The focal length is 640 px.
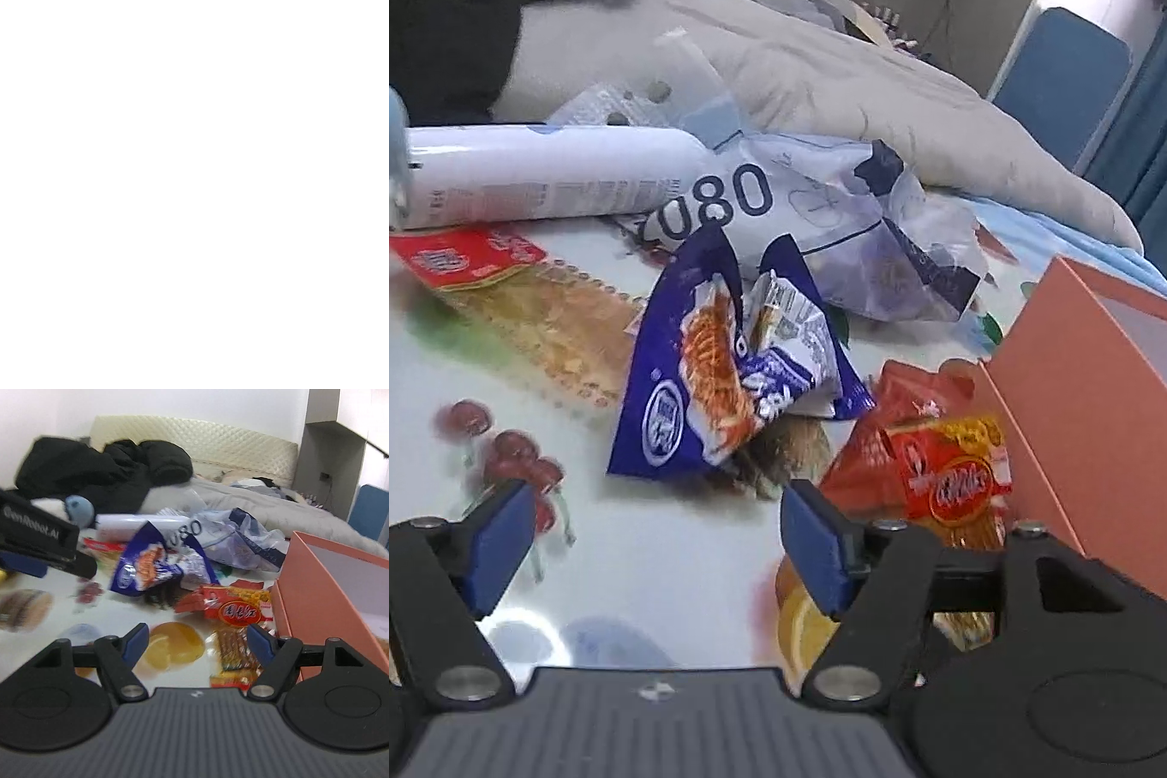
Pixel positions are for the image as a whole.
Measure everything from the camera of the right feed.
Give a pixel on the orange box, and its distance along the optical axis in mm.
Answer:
(1158, 458), 267 mm

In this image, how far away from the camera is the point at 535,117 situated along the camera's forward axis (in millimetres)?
426

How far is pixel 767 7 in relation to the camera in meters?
0.918

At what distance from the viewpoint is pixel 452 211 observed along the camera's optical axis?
31.0cm

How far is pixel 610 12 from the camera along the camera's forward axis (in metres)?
0.479

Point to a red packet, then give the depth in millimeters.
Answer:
(943,475), 302 millimeters

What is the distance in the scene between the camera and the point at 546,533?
0.228 m

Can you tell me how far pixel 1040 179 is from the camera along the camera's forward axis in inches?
31.46

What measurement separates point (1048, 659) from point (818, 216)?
34.6 cm

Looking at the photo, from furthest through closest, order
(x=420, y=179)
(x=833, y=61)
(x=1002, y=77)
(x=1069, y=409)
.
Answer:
(x=1002, y=77) > (x=833, y=61) > (x=1069, y=409) > (x=420, y=179)

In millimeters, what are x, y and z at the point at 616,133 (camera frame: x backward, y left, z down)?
(-371, 98, -160)

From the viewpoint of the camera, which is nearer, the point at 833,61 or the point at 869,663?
the point at 869,663

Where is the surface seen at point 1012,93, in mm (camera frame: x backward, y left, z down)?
(-1717, -747, -866)

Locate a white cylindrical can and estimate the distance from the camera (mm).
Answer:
(550, 173), 338 mm

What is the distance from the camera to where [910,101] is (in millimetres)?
729

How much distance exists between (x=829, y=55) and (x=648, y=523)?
2.335ft

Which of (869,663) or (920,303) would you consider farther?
(920,303)

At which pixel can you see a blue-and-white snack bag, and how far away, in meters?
(711, 364), 0.274 meters

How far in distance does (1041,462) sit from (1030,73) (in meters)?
1.743

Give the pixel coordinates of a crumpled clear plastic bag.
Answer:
[840,216]

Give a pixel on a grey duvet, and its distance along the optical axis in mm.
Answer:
[830,70], 695 mm

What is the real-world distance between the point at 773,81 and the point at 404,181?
0.394m

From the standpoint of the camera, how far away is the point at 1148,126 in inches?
79.35
